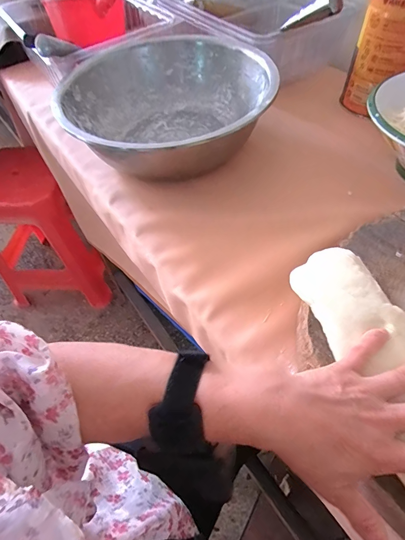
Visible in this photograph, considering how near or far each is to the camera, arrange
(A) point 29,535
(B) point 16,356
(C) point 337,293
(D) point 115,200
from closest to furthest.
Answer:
(A) point 29,535 → (B) point 16,356 → (C) point 337,293 → (D) point 115,200

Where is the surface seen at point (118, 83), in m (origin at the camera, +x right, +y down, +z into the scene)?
(-0.158, -0.350, 0.618)

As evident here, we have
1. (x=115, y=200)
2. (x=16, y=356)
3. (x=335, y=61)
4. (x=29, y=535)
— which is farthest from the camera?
(x=335, y=61)

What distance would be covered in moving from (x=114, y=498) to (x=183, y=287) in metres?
0.229

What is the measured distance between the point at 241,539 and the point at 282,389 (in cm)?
82.4

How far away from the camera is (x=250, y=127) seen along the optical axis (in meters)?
0.526

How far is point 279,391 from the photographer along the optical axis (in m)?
0.226

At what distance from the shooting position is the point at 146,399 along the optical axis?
22.3 cm

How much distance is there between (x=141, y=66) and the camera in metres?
0.619

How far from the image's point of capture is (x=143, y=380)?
0.755 feet

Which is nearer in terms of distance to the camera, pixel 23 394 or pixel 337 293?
pixel 23 394

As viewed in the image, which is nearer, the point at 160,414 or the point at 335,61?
the point at 160,414

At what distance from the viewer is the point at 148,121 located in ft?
2.105

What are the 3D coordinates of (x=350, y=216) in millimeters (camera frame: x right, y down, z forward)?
(203, -74, 451)

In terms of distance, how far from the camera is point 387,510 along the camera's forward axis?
24.4cm

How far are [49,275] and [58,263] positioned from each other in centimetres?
24.9

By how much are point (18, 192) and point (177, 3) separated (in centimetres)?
62.4

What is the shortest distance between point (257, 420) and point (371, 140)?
0.552 meters

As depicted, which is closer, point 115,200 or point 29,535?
point 29,535

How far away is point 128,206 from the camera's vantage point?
1.621 ft

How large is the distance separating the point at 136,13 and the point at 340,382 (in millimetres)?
916

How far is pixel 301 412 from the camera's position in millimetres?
220

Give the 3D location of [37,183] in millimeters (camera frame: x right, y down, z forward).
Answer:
(-469, -246, 931)
